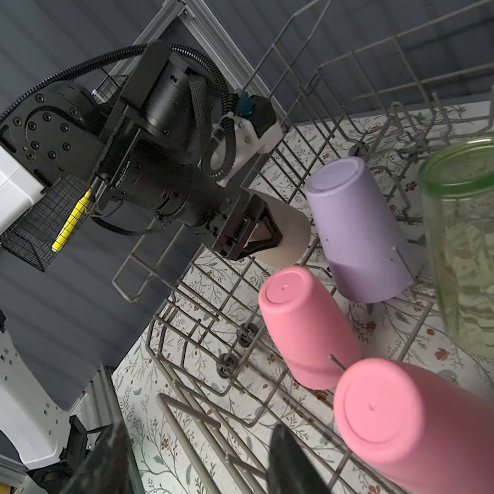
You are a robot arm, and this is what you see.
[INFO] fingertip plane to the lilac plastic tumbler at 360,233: 234 mm
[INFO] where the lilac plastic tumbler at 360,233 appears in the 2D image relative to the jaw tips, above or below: Above
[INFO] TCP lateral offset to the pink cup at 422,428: Right: 123 mm
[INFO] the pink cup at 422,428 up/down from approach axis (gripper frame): Down: 83 mm
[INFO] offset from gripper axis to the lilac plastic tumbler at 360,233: Right: 149 mm / down: 47 mm
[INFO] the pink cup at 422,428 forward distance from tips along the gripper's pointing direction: 69 mm
